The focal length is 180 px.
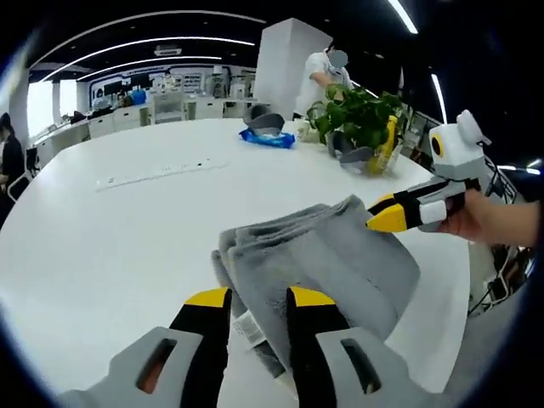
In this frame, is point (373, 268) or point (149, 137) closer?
point (373, 268)

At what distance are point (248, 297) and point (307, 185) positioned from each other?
0.914 feet

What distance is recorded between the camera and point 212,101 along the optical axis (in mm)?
2157

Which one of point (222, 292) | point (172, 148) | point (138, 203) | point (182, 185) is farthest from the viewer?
point (172, 148)

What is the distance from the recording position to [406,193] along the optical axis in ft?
0.608

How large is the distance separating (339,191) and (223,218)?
9.85 inches

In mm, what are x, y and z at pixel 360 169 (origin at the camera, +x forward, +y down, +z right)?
(520, -121, 306)

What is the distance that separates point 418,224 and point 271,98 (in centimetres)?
331.2

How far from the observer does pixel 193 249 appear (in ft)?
0.616

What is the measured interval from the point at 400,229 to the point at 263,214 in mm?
184

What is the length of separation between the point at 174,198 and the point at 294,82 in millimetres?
3230

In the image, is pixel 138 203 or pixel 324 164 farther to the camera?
pixel 324 164

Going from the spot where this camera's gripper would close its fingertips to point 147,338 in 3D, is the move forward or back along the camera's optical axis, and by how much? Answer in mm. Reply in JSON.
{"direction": "back", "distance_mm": 78}

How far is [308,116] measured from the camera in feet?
1.981

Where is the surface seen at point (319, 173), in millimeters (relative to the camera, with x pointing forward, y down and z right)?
(419, -80, 127)

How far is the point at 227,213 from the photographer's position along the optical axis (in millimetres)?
248

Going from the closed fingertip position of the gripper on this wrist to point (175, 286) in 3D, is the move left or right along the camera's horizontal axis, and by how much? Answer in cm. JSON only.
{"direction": "left", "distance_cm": 8.5}

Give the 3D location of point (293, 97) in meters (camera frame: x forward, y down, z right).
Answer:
(2.727, -1.923, 0.476)

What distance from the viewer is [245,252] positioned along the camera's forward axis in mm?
146

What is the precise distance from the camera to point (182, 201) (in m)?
0.256

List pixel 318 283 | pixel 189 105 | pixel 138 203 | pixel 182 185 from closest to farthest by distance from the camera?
pixel 318 283 < pixel 138 203 < pixel 182 185 < pixel 189 105

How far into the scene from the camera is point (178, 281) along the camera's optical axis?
15.1 cm

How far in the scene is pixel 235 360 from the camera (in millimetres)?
101

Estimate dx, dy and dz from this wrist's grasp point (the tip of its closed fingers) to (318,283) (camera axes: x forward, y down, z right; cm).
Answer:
(0.9, 1.2, 4.5)

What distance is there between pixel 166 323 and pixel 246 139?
0.544 meters

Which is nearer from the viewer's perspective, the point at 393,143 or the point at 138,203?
the point at 138,203

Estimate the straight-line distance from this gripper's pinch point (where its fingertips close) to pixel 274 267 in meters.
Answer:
0.017
